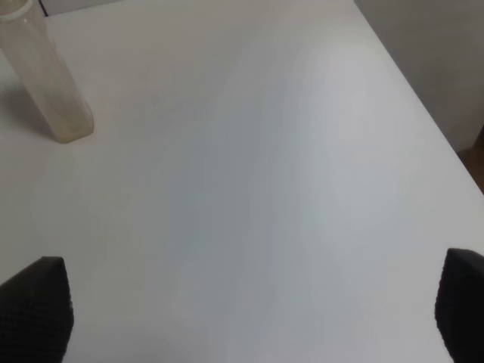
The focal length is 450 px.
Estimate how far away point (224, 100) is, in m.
0.50
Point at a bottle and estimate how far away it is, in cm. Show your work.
Pixel: (31, 53)
Edges: (21, 78), (61, 59)
Apparent span = √((61 − 21)² + (78 − 59)²) = 44 px
Actual span ≈ 4.1 cm
Distance = focal length × actual span / apparent span = 450 × 4.1 / 44 = 41.9 cm
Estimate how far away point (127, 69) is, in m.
0.55
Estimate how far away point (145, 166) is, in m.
0.45
